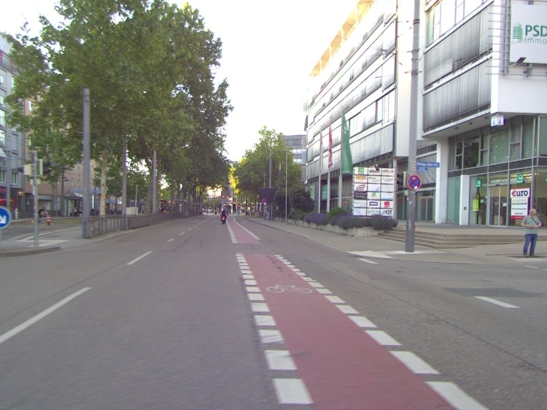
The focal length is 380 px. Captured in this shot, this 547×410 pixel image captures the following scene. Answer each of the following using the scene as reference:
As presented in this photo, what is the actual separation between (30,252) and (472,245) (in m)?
17.0

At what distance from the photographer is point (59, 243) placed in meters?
13.1

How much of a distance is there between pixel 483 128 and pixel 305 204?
2030 centimetres

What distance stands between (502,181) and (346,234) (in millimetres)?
11137

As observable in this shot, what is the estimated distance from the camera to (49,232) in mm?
17424

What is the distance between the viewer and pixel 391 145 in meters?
37.4

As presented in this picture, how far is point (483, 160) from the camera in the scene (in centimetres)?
2813

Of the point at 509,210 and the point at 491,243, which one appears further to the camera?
the point at 509,210

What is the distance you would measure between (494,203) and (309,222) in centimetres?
1412

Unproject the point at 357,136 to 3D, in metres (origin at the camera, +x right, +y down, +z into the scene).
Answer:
(9.67, -7.74, 45.93)

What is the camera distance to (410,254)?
1476 centimetres

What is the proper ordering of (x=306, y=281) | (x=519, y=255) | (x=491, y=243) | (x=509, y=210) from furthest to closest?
(x=509, y=210) > (x=491, y=243) > (x=519, y=255) > (x=306, y=281)

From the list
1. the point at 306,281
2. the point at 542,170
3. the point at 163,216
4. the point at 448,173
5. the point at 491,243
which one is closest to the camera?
the point at 306,281

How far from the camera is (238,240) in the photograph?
1726 cm

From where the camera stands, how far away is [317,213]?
31567mm

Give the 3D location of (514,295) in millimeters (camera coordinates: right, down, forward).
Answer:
(4740, 1731, 7917)

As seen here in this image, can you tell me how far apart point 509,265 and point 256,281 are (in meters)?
8.87

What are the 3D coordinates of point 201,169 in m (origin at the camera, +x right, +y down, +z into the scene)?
(-12.70, -6.01, 66.67)

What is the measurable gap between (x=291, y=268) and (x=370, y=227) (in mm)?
14986

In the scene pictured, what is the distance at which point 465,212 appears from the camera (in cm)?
2930

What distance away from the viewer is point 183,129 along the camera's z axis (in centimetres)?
1968

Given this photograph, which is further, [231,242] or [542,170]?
[542,170]

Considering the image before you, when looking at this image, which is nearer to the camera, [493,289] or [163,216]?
[493,289]
